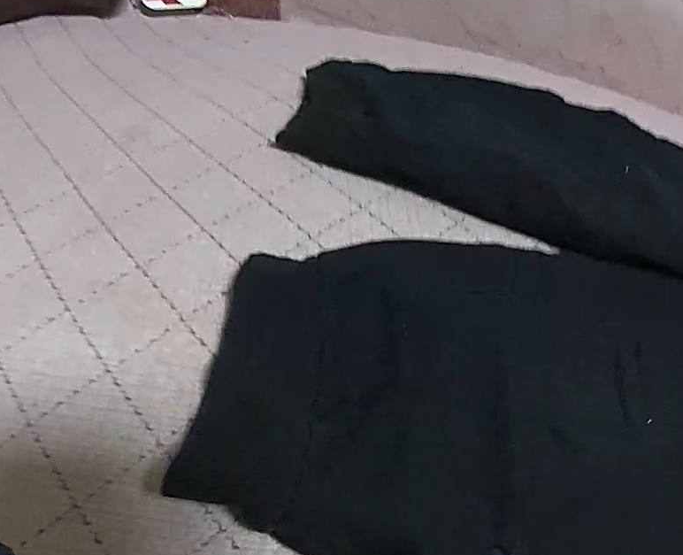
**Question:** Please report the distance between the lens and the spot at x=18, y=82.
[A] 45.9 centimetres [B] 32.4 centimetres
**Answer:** [B] 32.4 centimetres

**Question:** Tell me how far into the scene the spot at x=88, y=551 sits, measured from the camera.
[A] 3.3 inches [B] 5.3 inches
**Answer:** [B] 5.3 inches

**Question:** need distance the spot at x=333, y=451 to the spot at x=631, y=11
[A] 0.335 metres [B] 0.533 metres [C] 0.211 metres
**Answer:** [B] 0.533 metres

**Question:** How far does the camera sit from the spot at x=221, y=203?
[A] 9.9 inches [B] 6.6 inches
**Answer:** [A] 9.9 inches

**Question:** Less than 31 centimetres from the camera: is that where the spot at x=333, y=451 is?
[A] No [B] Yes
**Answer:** [B] Yes

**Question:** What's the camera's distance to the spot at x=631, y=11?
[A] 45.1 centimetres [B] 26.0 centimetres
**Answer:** [A] 45.1 centimetres

